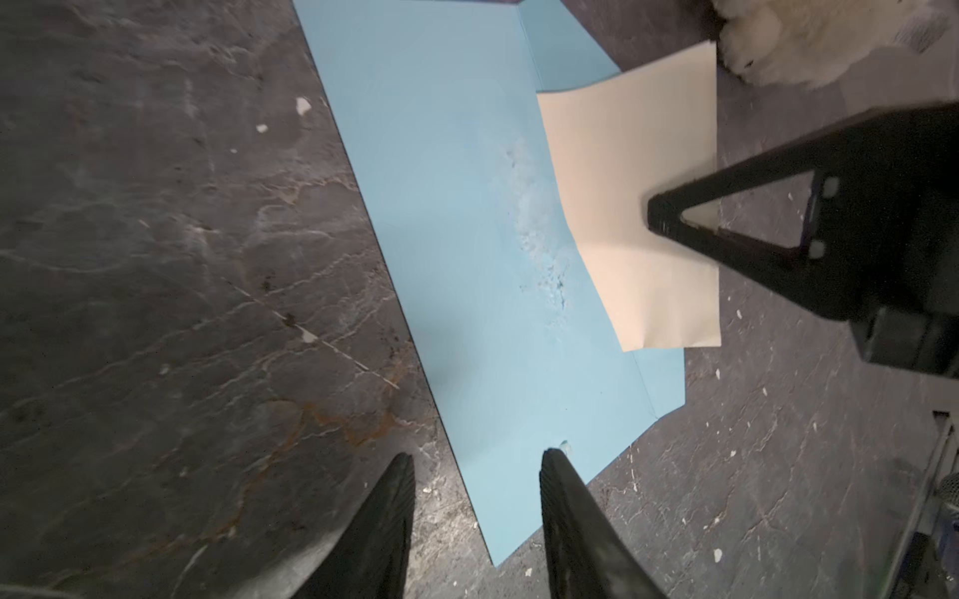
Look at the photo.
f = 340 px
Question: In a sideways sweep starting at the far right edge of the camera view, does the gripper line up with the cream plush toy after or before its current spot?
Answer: before

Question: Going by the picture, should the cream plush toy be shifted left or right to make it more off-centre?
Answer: right

